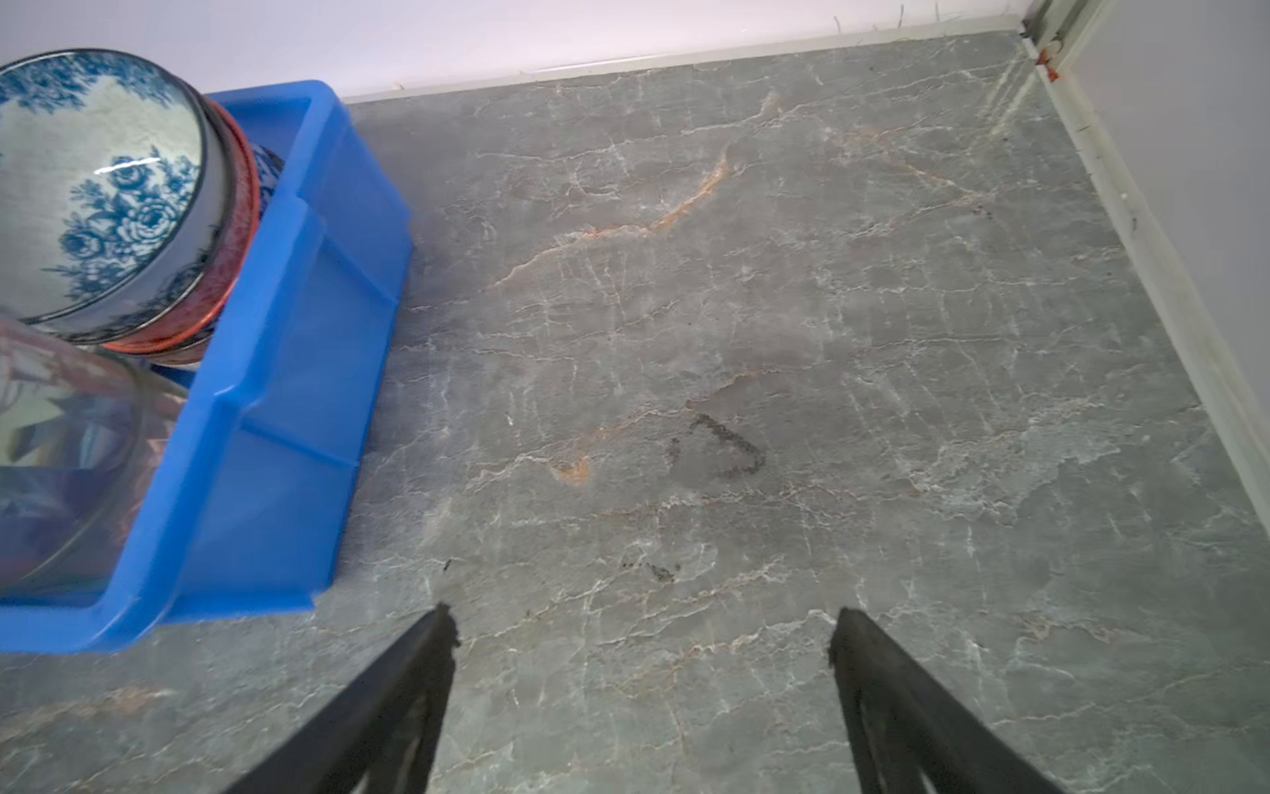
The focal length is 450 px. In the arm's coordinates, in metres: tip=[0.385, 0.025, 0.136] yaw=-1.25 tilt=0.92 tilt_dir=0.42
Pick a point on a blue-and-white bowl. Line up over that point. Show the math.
Blue-and-white bowl: at (116, 183)
Going straight down, the gripper lands at: (672, 624)
Error right in the picture ~ -0.205 m
Error up in the picture ~ 0.147 m
Picture right, in the arm's axes = (cos(yaw), sin(yaw)) = (cos(-1.25), sin(-1.25)) = (0.315, -0.949)
Picture up, in the arm's axes = (-sin(yaw), cos(yaw)) = (0.949, 0.315)
Move = error right * picture right + error up * picture up = -0.205 * (0.315, -0.949) + 0.147 * (0.949, 0.315) = (0.075, 0.241) m
Target = tip + move = (0.385, 0.025) + (0.075, 0.241) = (0.460, 0.266) m
Distance to move = sqrt(0.075**2 + 0.241**2) = 0.252 m
Lined up before the move (within 0.02 m)? 0.252 >= 0.02, so no
